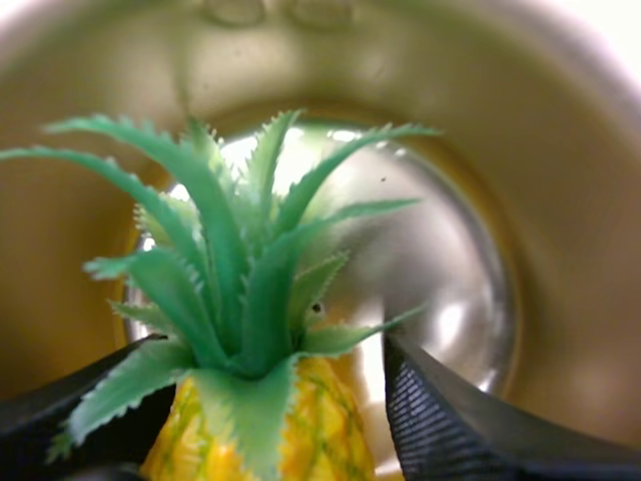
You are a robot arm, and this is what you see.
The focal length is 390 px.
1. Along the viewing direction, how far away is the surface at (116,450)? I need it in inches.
3.2 inches
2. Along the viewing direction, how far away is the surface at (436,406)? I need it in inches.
2.9 inches
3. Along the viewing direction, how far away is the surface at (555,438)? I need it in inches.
2.2 inches
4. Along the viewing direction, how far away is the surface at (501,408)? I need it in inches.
2.7 inches
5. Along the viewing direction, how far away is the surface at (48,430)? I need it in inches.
2.5 inches
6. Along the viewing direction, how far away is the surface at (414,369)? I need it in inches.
3.6 inches
